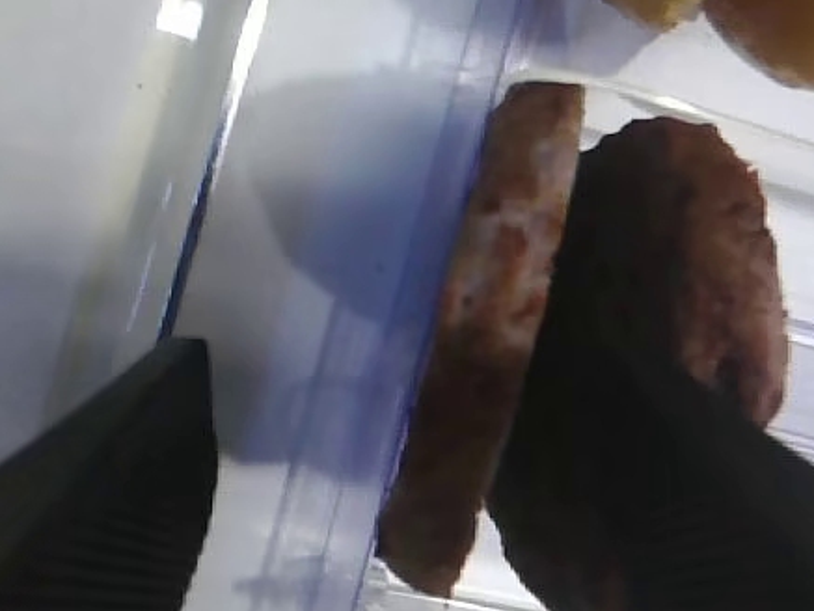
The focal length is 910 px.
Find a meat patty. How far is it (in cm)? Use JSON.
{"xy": [498, 278], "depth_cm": 12.0}
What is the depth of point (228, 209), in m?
0.205
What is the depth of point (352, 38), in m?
0.208
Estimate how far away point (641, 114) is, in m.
0.224
